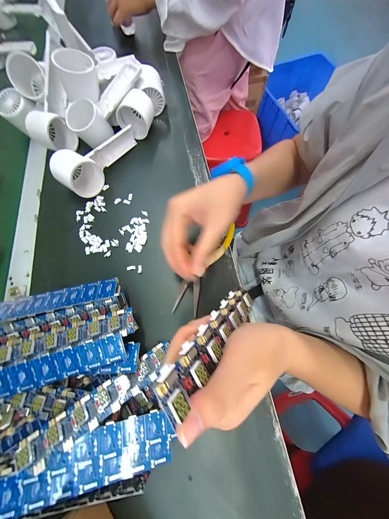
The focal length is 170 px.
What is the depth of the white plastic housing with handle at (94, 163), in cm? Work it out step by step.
Opposite edges: (51, 173), (136, 142)
True span ~ 15.9 cm
Apparent span = sqrt((136 - 51)**2 + (173 - 142)**2) = 90 px
Distance from the camera = focal length * true span / apparent span = 170 * 15.9 / 90 = 30.0 cm
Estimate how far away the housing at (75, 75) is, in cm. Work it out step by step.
Opposite edges: (71, 48), (94, 103)
True span ~ 10.0 cm
Apparent span = sqrt((94 - 71)**2 + (103 - 48)**2) = 60 px
Distance from the camera = focal length * true span / apparent span = 170 * 10.0 / 60 = 28.3 cm
